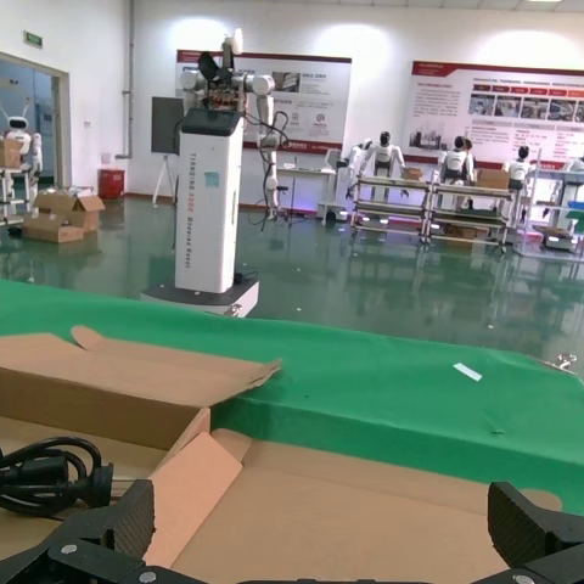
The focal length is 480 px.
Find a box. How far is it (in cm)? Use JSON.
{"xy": [492, 179], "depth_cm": 578.1}
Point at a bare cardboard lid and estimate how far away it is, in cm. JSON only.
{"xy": [43, 353], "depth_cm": 57.6}
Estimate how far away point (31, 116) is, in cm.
576.0
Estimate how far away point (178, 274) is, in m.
2.683
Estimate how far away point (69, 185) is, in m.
6.299
